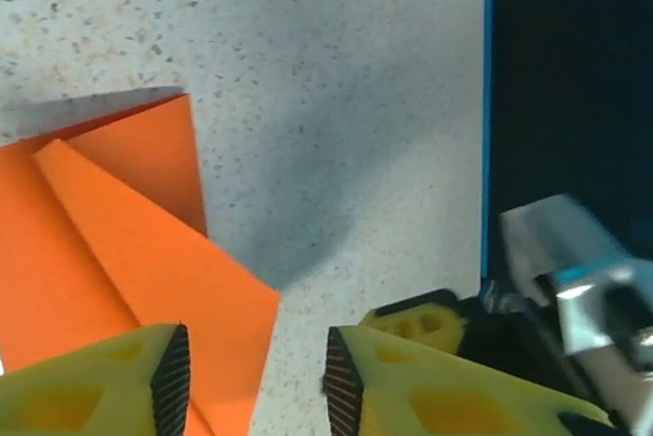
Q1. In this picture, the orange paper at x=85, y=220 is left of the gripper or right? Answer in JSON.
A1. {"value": "left"}

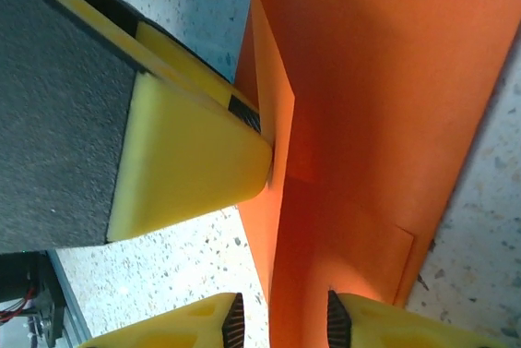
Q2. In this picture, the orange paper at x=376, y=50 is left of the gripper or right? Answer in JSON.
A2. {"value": "right"}

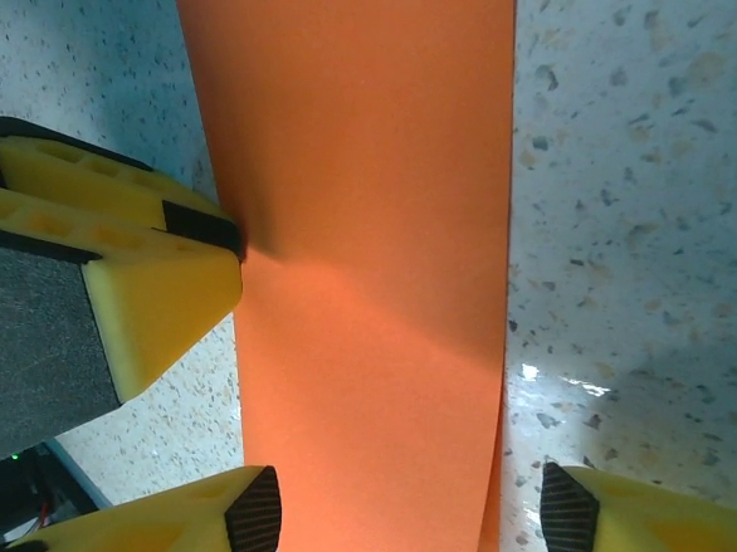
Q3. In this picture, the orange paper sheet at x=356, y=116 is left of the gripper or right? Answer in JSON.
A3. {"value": "left"}

